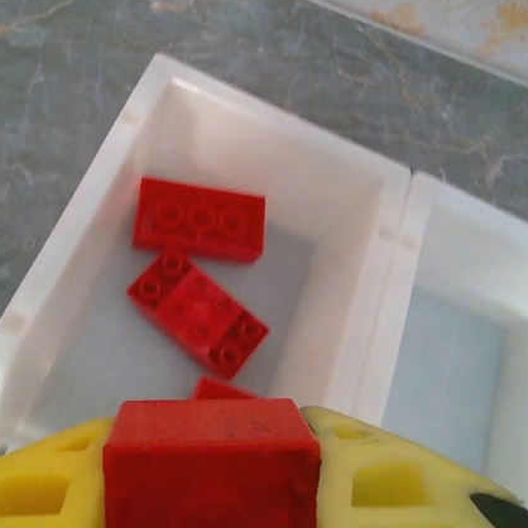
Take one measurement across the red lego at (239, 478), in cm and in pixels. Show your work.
True size: about 2.7 cm
Edge pixels: (105, 478), (317, 478)
Size in the image = 317 - 105 = 212 px
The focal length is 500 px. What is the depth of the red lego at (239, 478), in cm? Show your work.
Distance from the camera = focal length * true size / size in the image = 500 * 2.7 / 212 = 6.4 cm
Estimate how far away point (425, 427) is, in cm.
25.4
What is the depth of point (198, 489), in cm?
6.3
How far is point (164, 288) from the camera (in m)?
0.233
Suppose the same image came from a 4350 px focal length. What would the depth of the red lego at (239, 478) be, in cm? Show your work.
Distance from the camera = focal length * true size / size in the image = 4350 * 2.7 / 212 = 55.4 cm
